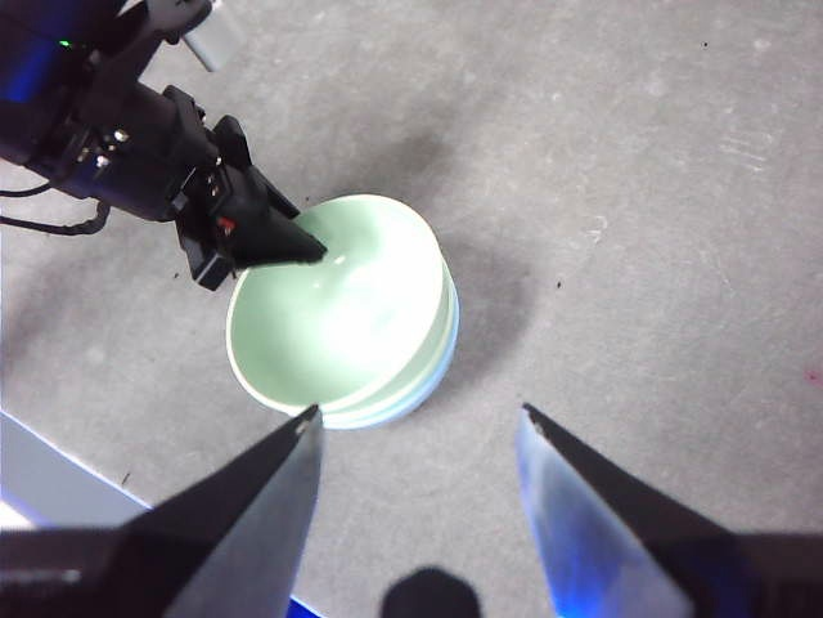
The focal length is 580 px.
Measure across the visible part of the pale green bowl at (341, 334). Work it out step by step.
Actual size: about 13.2 cm
Edges: (259, 401), (428, 228)
Apparent size = sqrt((428 - 259)^2 + (401 - 228)^2) = 242 px
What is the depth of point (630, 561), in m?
0.079
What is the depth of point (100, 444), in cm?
42.2
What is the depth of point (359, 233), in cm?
36.6
